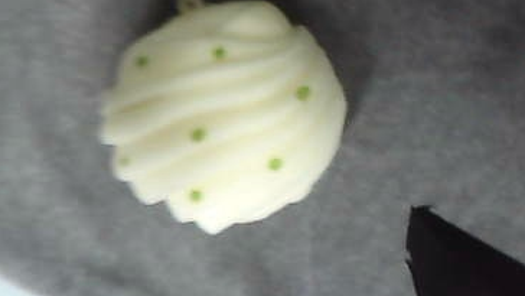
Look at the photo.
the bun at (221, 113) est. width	5.4 cm
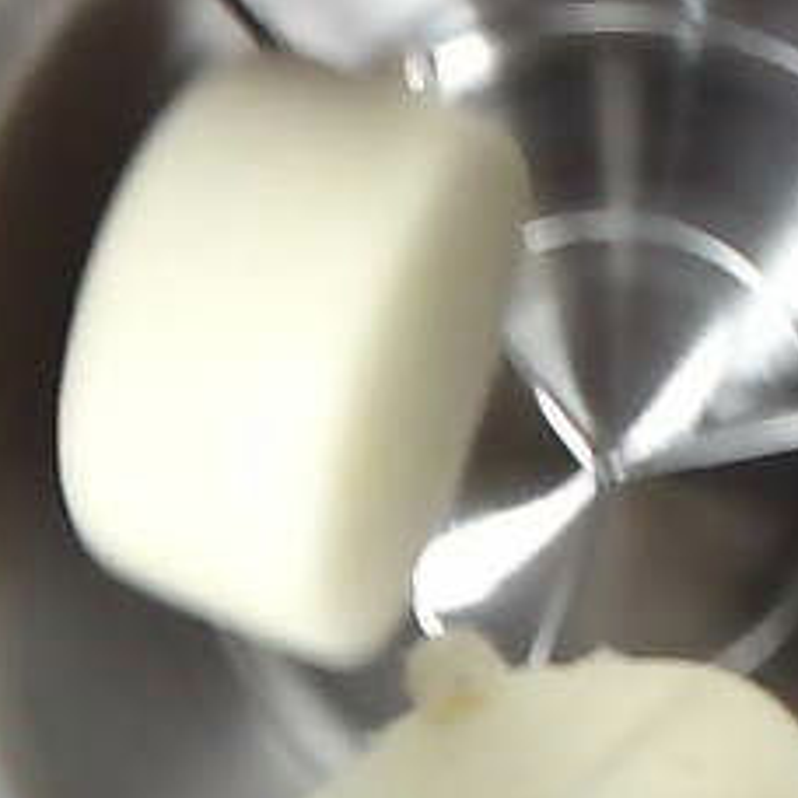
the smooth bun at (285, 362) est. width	4.4 cm
